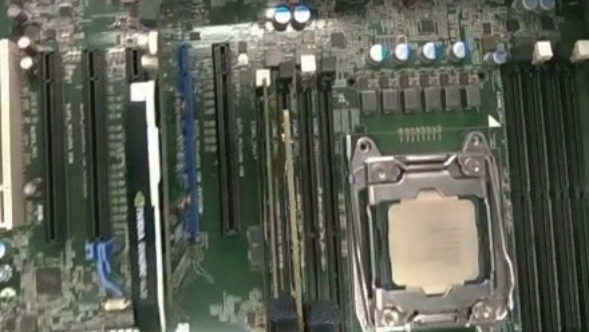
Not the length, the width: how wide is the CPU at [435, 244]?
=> 4.4 centimeters
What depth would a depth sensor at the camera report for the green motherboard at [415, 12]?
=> 26.7 centimeters
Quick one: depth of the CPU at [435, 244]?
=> 25.2 centimeters
